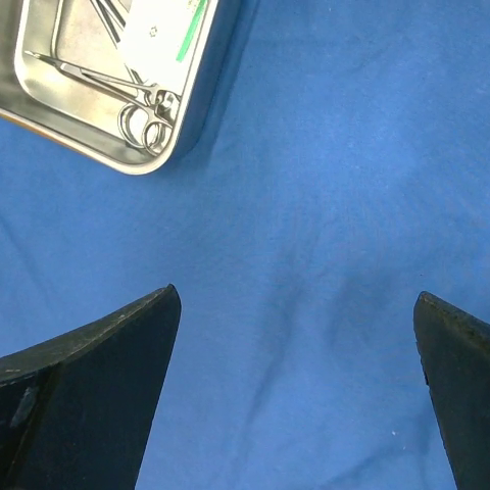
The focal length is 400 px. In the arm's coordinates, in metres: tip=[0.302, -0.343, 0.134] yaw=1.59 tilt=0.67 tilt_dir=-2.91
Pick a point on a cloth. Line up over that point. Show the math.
Cloth: pixel (409, 147)
Spot straight below the gripper: (326, 240)
Gap right in the image ≈ 0.048 m
Gap up in the image ≈ 0.057 m
Image right, in the arm's axes = (cos(yaw), sin(yaw)) = (cos(1.59), sin(1.59)) = (-0.019, 1.000)
Image up, in the arm's axes = (-sin(yaw), cos(yaw)) = (-1.000, -0.019)
Move = gap right × image right + gap up × image up = 0.048 × (-0.019, 1.000) + 0.057 × (-1.000, -0.019) = (-0.058, 0.047) m
Target = tip + move = (0.302, -0.343) + (-0.058, 0.047) = (0.244, -0.296) m
Distance to move = √((-0.058)² + 0.047²) = 0.075 m
Already lined up (within 0.02 m)? 0.075 ≥ 0.02, so no
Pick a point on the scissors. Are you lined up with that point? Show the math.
Scissors: pixel (153, 101)
Spot straight below the gripper: (326, 240)
Gap right in the image ≈ -0.112 m
Gap up in the image ≈ 0.086 m
Image right, in the arm's axes = (cos(yaw), sin(yaw)) = (cos(1.59), sin(1.59)) = (-0.019, 1.000)
Image up, in the arm's axes = (-sin(yaw), cos(yaw)) = (-1.000, -0.019)
Move = gap right × image right + gap up × image up = -0.112 × (-0.019, 1.000) + 0.086 × (-1.000, -0.019) = (-0.084, -0.114) m
Target = tip + move = (0.302, -0.343) + (-0.084, -0.114) = (0.218, -0.457) m
Distance to move = √((-0.084)² + (-0.114)²) = 0.142 m
Lined up (within 0.02 m)? 0.142 ≥ 0.02, so no
